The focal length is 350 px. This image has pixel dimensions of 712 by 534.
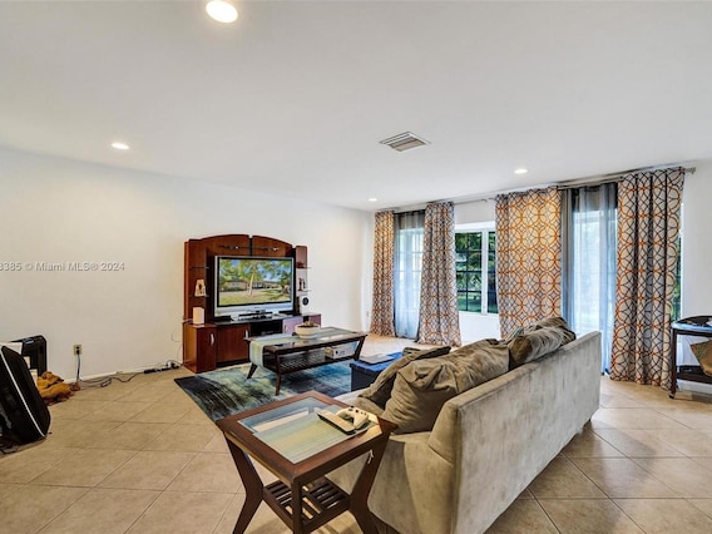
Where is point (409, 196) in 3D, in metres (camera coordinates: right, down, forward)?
(0.81, -1.06, 5.16)

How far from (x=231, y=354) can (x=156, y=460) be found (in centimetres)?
212

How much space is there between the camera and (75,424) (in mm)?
2756

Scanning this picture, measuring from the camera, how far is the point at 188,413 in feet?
9.72

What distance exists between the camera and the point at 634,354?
370 cm

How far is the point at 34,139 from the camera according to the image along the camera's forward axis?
10.2 feet

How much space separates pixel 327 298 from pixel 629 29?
5106mm

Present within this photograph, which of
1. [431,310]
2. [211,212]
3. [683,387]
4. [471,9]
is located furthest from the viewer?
[431,310]

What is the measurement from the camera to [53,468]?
2173 mm

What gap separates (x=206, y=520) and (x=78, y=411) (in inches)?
80.4

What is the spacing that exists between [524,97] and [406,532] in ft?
8.20

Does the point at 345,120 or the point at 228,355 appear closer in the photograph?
the point at 345,120

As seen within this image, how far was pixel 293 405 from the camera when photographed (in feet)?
5.72

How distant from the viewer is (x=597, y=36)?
162 cm

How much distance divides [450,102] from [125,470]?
10.2 ft

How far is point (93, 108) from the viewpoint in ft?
8.11

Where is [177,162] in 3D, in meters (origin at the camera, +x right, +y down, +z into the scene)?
(-1.88, -1.11, 3.70)

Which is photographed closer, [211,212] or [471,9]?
[471,9]

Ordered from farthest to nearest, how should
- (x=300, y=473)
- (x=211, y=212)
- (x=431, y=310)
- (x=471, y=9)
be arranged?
(x=431, y=310), (x=211, y=212), (x=471, y=9), (x=300, y=473)

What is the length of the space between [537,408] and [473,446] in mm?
682

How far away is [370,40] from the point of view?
1699mm

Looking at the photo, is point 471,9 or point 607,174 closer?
point 471,9

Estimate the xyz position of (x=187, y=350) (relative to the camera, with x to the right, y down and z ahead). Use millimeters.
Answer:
(-2093, 1039, 4354)
